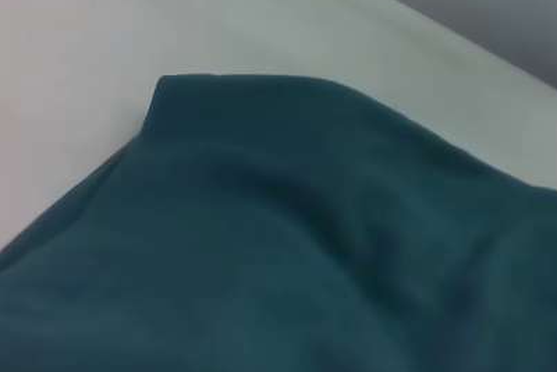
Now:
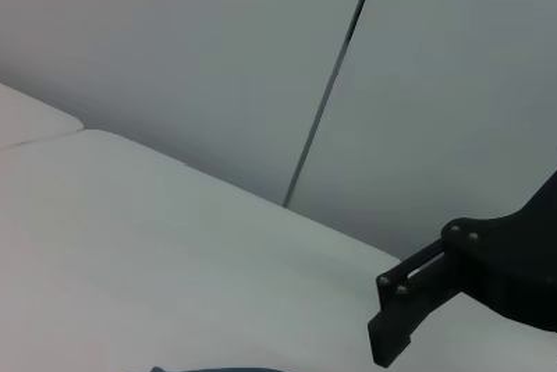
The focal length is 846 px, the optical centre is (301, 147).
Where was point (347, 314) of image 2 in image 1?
[405, 77]
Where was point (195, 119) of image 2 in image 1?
out of view
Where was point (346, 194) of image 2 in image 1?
out of view
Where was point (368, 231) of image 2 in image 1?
[432, 8]
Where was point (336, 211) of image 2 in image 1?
out of view
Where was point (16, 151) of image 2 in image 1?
out of view
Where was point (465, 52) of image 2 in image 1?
out of view
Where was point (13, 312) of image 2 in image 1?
[44, 13]
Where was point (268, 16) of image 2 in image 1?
out of view
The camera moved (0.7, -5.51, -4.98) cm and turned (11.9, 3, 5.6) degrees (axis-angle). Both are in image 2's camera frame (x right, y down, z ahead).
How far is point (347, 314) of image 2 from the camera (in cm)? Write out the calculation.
In image 1: (405, 77)
Lens distortion: small
Without the rotation = (405, 77) rotated by (-11.9, -3, -5.6) degrees = (362, 245)
Parallax in y = 245 − 314 = -69 px
Pixels from centre = 245 − 147 = 98 px
Depth = (focal length × move down − pixels from centre × move ahead) ÷ parallax = (846 × (-5.51) − 98 × (-4.98)) ÷ (-69) = (-4661.46 − (-488.04)) ÷ (-69) = -4173.42 ÷ (-69) = 60.5 cm
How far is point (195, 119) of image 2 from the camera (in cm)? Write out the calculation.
In image 1: out of view, so can't triangulate
Estimated depth ≈ 83.4 cm
